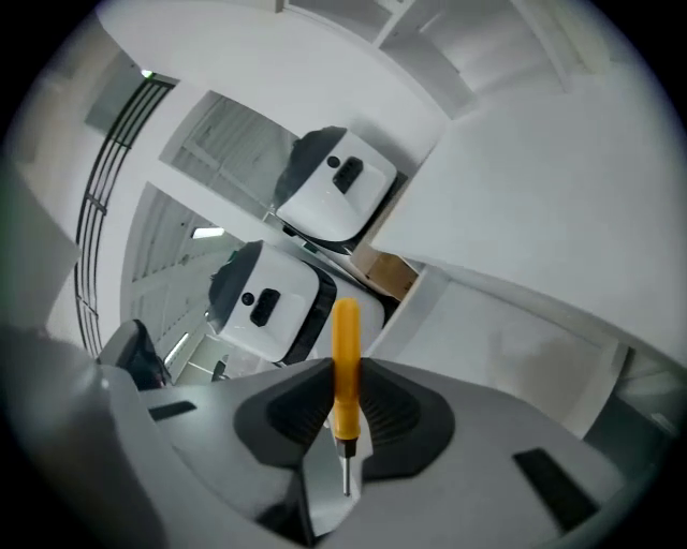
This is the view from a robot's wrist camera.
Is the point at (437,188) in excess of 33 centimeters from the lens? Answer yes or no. No
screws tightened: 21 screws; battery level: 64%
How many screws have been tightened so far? 21 screws
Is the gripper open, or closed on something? closed on something
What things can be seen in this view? A yellow-handled screwdriver, gripper jaws, two white and black machines, white furniture and a black metal rack or railing.
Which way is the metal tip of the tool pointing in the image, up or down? down
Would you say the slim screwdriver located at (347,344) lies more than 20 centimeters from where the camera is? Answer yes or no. No
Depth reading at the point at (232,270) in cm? 57.9
